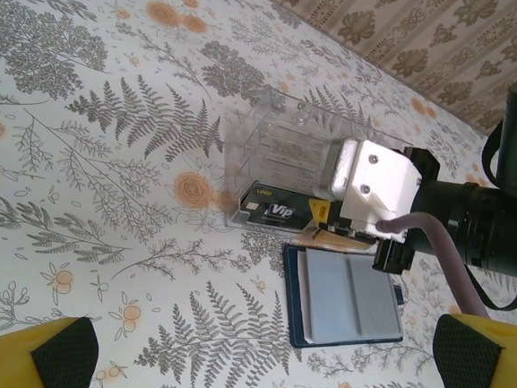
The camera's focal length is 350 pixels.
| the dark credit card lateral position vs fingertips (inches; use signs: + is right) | 0.4 |
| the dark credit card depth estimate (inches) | 13.8 |
